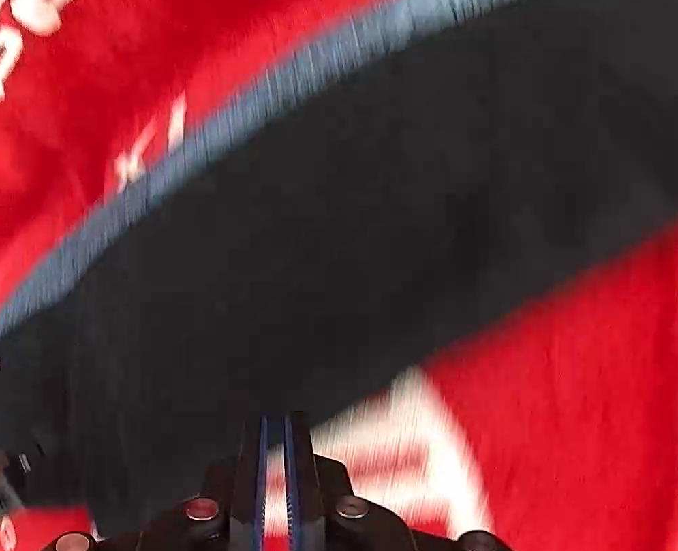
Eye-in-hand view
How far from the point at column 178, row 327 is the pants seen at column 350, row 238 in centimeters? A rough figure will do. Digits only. 11
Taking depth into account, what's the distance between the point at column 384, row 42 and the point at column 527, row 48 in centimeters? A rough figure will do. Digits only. 8
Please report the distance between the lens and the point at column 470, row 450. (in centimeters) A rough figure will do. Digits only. 16
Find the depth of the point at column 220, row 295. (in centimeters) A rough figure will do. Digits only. 22
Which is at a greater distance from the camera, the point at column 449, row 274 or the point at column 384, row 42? point at column 384, row 42
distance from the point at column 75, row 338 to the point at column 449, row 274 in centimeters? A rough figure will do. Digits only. 27
